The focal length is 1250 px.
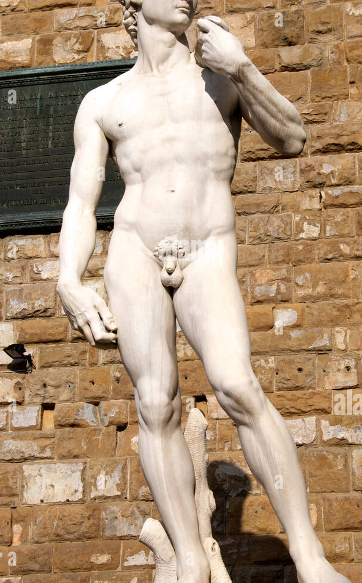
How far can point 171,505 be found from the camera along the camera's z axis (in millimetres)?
4688

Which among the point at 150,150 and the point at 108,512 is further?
the point at 108,512

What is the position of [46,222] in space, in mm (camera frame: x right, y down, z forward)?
(-864, -444, 8019)

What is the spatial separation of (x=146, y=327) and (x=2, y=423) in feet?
10.6

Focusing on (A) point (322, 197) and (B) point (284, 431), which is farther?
(A) point (322, 197)

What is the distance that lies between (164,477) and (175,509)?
13 cm

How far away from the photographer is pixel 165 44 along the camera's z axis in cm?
511

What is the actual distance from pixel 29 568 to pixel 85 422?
921 millimetres

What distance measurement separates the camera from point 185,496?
4.71 metres

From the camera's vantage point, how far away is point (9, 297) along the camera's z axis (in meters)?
8.03

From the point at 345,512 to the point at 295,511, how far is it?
269cm

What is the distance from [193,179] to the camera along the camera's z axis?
4.80m

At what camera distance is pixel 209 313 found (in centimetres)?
463

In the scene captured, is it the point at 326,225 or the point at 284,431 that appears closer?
the point at 284,431

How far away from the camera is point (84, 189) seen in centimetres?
506

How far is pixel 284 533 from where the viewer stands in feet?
23.3

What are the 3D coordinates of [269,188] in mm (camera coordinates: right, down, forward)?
(556, -647, 7794)

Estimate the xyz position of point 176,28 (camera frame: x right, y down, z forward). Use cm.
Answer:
(-2, -108, 512)

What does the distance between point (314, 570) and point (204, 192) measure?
1485 mm

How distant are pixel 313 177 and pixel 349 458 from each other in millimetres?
1784

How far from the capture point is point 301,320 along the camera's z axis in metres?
7.50
